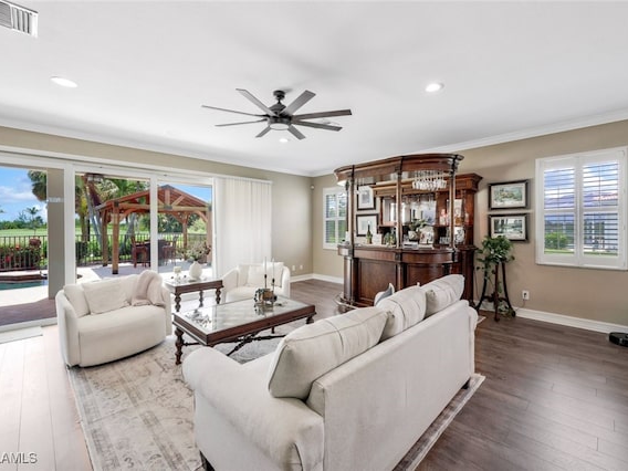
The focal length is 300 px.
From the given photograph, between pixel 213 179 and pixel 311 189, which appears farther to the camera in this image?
pixel 311 189

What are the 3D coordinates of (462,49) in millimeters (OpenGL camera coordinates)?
(1153, 1445, -2309)

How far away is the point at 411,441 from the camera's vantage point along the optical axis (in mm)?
1701

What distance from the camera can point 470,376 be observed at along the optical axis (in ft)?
8.13

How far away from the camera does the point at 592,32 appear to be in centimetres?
212

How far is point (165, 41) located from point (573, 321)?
5470 mm

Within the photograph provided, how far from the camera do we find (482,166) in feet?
15.4

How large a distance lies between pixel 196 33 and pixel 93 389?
2869mm

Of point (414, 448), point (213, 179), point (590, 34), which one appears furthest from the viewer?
point (213, 179)

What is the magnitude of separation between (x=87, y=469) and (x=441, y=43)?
356 cm

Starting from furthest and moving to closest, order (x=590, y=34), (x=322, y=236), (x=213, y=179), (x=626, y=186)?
(x=322, y=236) > (x=213, y=179) > (x=626, y=186) > (x=590, y=34)

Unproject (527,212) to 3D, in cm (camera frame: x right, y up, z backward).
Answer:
(307, 33, -427)

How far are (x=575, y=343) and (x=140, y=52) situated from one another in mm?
5153

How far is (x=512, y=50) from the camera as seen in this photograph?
7.63 ft

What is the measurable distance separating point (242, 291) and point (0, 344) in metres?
2.67

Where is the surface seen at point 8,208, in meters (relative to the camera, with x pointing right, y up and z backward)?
(-3.99, 0.35, -3.88)

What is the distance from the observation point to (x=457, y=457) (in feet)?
5.62

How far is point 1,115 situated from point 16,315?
2.52 meters

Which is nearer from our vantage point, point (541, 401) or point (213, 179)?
point (541, 401)

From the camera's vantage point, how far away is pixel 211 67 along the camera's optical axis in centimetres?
256

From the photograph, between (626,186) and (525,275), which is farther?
(525,275)

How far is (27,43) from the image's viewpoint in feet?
7.24

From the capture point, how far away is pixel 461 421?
2.02 metres
